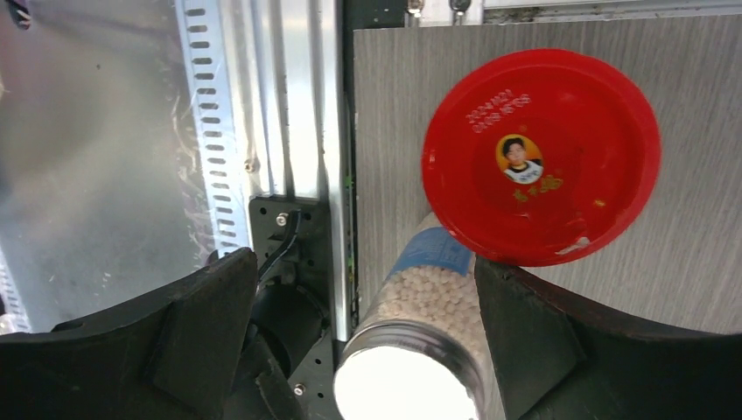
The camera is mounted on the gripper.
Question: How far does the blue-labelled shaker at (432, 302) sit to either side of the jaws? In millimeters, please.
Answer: 29 millimeters to the right

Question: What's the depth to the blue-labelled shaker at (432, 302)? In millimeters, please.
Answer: 163 millimeters

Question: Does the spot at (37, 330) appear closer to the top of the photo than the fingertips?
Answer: no

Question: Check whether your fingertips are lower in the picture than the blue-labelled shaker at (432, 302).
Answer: no

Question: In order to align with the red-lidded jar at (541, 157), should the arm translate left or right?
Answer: right

